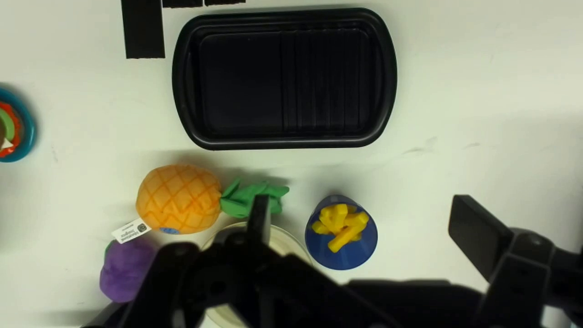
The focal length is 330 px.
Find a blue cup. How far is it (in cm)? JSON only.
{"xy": [355, 253], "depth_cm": 36.0}
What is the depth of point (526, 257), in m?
0.100
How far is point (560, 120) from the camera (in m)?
0.400
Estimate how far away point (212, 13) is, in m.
0.405
